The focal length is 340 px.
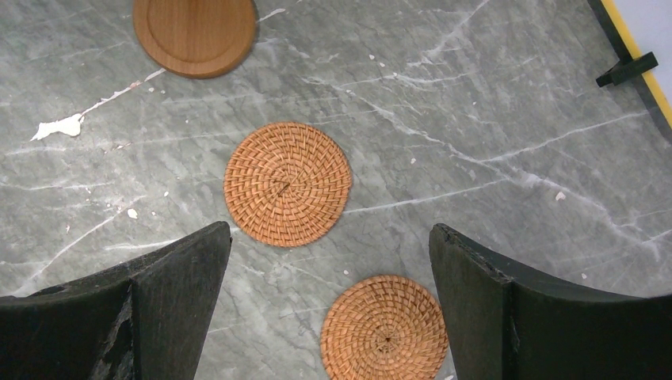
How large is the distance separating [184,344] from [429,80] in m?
0.265

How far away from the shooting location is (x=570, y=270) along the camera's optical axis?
1.010ft

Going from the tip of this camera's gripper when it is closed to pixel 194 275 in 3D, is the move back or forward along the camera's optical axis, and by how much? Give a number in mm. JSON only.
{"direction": "back", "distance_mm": 34}

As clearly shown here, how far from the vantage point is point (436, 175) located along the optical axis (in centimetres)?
29.3

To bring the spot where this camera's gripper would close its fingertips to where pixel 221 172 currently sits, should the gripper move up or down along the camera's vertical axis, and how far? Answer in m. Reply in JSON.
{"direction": "up", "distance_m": 0.031}

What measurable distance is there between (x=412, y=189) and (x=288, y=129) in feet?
0.372

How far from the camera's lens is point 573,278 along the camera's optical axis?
308mm

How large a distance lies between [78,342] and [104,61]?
0.874 ft

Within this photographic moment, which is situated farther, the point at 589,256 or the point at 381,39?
the point at 589,256

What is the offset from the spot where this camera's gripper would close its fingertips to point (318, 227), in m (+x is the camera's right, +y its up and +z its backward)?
(-0.013, -0.012, -0.125)

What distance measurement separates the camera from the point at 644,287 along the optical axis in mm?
317

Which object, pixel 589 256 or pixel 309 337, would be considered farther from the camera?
pixel 589 256

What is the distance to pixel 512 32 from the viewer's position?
304mm

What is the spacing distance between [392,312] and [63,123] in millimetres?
294

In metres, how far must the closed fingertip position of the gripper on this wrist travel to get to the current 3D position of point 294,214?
0.127

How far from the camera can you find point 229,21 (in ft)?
0.873

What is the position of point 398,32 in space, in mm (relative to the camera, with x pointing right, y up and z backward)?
(47, 133, -290)

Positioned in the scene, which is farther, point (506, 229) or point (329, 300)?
point (506, 229)

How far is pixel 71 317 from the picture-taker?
0.064 meters

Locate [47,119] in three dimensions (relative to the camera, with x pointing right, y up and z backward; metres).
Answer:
(-0.221, 0.052, -0.254)

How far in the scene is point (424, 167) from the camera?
0.291 metres

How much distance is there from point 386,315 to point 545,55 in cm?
27.0

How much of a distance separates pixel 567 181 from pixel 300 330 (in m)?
0.268

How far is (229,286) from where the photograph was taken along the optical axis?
0.884 ft

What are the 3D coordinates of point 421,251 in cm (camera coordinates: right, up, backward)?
(6.7, -5.3, -29.0)
